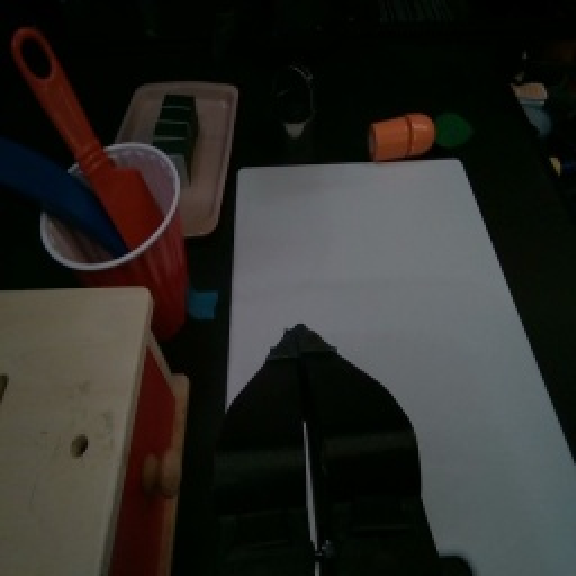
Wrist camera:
Operator: Going by depth from the camera, is the red knife at x=57, y=102 the nearer one relative to the orange toy at x=401, y=136?
Robot: yes
Operator: The blue knife at x=34, y=176 — depth?
Robot: 21.7 cm
Operator: In this picture, how far from the camera is the point at x=115, y=543?
Robot: 16.6 cm
Operator: distance from camera to the point at x=516, y=552?
Robot: 21.7 cm
Operator: For my depth test, please say which of the point at x=14, y=412 and the point at x=502, y=156 is the farther object.
Robot: the point at x=502, y=156
